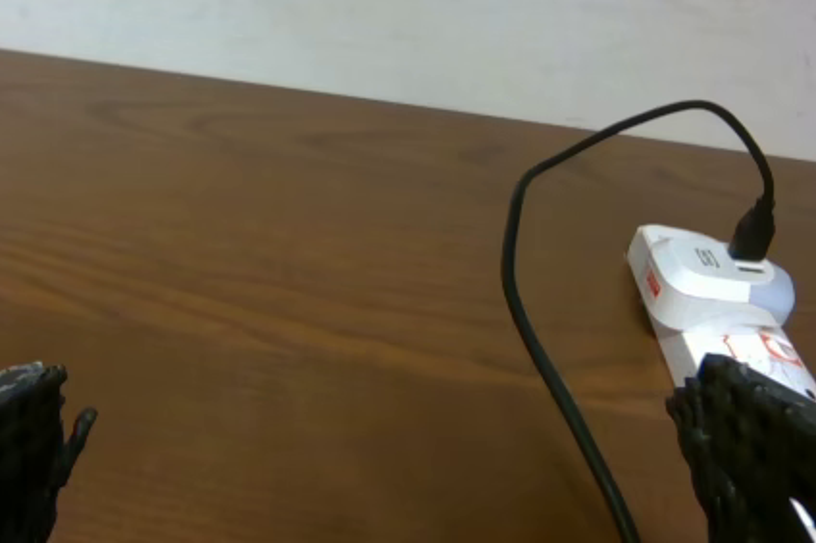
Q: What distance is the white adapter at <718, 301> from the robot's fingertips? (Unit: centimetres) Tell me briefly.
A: About 28.8cm straight-line.
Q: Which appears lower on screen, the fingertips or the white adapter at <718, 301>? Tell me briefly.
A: The fingertips are lower in the photo.
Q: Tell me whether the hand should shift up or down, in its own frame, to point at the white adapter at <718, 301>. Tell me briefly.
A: The gripper should go down.
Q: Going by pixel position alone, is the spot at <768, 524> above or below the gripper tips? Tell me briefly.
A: The spot at <768, 524> appears below the gripper tips in the 2D image.
